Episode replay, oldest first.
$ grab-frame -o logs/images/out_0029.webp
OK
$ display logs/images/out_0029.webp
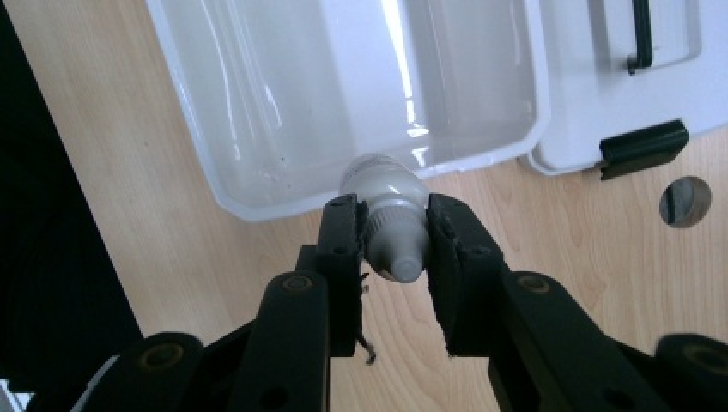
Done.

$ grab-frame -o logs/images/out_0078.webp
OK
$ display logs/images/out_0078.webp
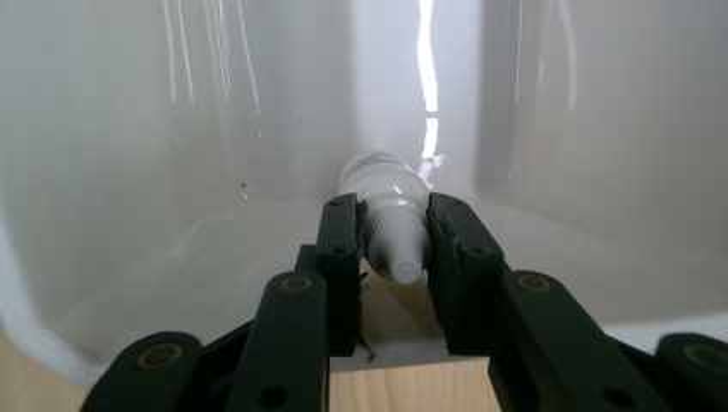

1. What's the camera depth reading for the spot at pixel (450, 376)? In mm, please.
230
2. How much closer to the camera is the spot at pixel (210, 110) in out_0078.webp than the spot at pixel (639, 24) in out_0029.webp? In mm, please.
73
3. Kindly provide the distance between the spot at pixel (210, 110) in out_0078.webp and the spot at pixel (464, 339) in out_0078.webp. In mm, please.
157
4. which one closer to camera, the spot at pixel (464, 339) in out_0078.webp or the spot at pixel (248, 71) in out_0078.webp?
spot at pixel (464, 339) in out_0078.webp
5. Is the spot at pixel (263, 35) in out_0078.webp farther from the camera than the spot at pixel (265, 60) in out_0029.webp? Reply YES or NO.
NO
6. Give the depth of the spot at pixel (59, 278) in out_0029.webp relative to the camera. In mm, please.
430
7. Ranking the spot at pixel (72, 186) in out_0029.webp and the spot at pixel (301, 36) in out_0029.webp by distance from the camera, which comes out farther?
spot at pixel (72, 186) in out_0029.webp
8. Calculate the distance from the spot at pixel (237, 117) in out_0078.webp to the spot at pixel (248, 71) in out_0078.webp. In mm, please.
23
